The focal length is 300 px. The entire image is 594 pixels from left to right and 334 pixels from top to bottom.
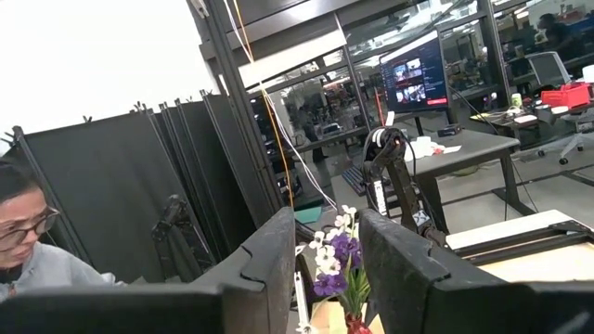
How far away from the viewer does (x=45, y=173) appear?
6.007 feet

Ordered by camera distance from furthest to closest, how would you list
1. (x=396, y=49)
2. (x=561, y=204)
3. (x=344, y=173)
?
(x=561, y=204) → (x=344, y=173) → (x=396, y=49)

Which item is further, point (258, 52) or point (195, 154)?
point (258, 52)

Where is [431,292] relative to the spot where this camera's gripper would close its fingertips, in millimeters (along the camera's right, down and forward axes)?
(14, 6, -51)

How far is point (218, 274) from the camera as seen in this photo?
62mm

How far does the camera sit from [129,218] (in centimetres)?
216.3

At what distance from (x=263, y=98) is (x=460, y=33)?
2.371m

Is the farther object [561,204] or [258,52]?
[258,52]

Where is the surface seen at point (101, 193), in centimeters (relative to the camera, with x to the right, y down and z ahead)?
(-139.0, 18.2, 205.7)

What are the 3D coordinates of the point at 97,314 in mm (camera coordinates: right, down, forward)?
(-24, 18, 35)

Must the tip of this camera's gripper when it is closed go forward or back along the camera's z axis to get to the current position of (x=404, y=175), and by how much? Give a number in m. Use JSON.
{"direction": "forward", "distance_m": 0.644}

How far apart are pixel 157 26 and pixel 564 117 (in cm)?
367.8

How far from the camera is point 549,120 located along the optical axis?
205.7 cm

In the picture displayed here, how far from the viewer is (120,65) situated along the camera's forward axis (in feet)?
8.586

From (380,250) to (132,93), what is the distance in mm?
3018

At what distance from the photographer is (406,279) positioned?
68 millimetres

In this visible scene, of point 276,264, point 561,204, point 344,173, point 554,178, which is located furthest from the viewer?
point 554,178

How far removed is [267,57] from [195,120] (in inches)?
49.73

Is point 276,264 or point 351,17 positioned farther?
point 351,17

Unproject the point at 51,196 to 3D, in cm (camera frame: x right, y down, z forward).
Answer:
(-155.2, 18.0, 183.4)

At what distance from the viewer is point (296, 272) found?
844 mm

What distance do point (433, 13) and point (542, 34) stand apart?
3.945 feet

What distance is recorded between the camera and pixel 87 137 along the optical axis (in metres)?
2.075

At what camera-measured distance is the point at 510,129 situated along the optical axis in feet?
7.391

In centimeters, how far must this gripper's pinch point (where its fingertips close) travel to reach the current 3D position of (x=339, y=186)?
157.1

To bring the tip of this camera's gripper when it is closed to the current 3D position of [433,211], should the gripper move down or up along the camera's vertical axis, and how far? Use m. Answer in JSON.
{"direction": "down", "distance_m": 0.168}

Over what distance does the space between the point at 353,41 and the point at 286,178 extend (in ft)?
5.872
